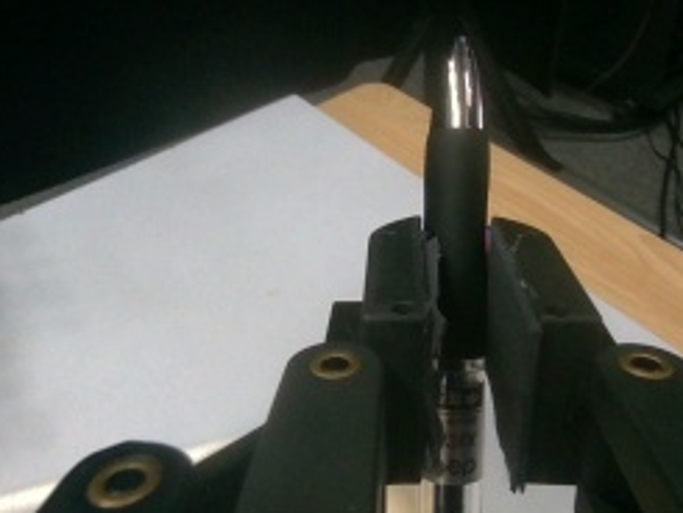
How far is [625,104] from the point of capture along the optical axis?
1527 mm

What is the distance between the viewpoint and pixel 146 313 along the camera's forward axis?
0.393 m

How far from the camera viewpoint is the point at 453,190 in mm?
92

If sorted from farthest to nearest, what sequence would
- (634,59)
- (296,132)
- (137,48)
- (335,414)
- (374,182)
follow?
(634,59) → (137,48) → (296,132) → (374,182) → (335,414)

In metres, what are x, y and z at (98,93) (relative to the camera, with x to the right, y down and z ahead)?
(-0.242, -0.165, 0.628)

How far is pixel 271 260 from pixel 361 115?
21.6 cm

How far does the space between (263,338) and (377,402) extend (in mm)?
310

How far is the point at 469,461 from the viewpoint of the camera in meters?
0.093

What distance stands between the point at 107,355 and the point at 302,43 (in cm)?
54.7

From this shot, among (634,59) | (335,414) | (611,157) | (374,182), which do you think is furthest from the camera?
(611,157)

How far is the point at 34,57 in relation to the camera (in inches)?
22.43

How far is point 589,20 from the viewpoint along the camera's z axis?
1.366 metres

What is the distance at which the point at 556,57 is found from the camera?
1456mm

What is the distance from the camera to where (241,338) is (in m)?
0.370

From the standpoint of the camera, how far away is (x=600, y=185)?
1.394 m

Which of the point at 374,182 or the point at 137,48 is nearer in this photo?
the point at 374,182

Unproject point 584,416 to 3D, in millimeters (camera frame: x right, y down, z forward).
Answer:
(30, 20, 72)

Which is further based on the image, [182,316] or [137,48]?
[137,48]

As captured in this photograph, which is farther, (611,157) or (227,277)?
(611,157)

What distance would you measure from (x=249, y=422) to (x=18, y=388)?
13.9 centimetres

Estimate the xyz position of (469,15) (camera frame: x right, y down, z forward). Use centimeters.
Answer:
(31.0, -58.2, 142.2)

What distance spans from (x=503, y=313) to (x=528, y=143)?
4.785 ft

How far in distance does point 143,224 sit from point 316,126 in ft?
0.548
